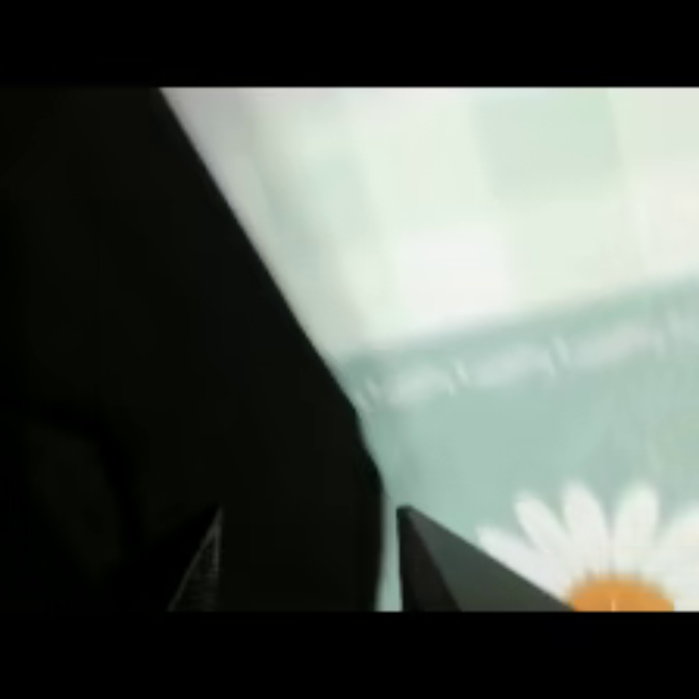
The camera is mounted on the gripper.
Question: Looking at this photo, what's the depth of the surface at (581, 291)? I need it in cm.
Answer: 25.3 centimetres

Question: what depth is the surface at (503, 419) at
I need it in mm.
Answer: 281 millimetres

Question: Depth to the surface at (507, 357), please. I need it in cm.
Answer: 27.2 centimetres

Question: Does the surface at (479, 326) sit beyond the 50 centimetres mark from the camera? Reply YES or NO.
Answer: NO

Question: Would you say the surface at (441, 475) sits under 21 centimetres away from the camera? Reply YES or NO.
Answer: NO

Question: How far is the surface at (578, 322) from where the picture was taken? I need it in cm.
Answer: 25.7 centimetres

